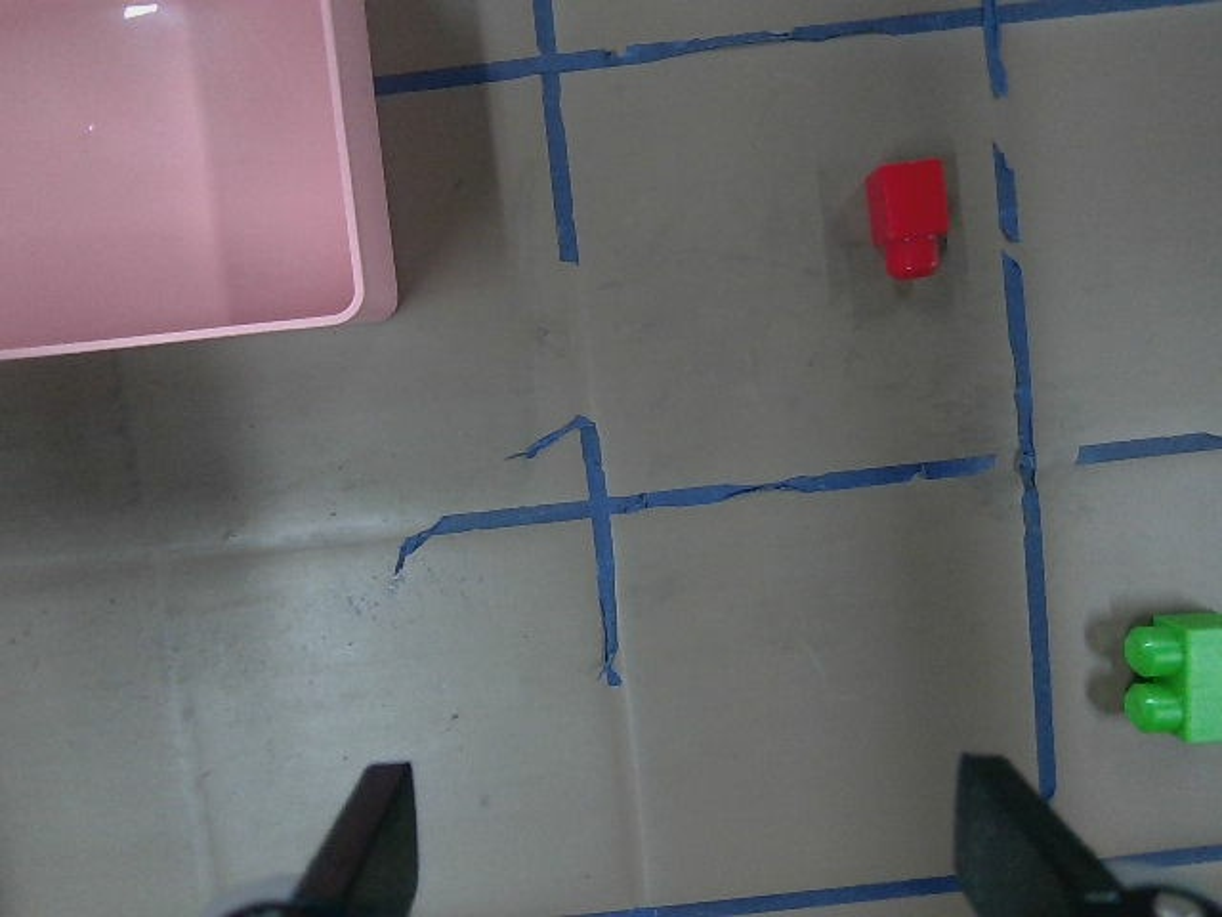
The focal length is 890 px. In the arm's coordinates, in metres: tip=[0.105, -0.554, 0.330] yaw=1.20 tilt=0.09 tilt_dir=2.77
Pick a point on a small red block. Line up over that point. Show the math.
Small red block: at (909, 211)
Where the gripper would land: (639, 551)
Gap right in the picture ≈ 0.138 m
Gap up in the picture ≈ 0.174 m
Picture right, in the arm's axes = (cos(yaw), sin(yaw)) = (cos(1.20), sin(1.20)) = (0.362, 0.932)
Picture up, in the arm's axes = (-sin(yaw), cos(yaw)) = (-0.932, 0.362)
Move = gap right × picture right + gap up × picture up = 0.138 × (0.362, 0.932) + 0.174 × (-0.932, 0.362) = (-0.112, 0.192) m
Goal = tip + move = (0.105, -0.554) + (-0.112, 0.192) = (-0.007, -0.362) m
Distance to move = √((-0.112)² + 0.192²) = 0.222 m
Already lined up (within 0.02 m)? 0.222 ≥ 0.02, so no
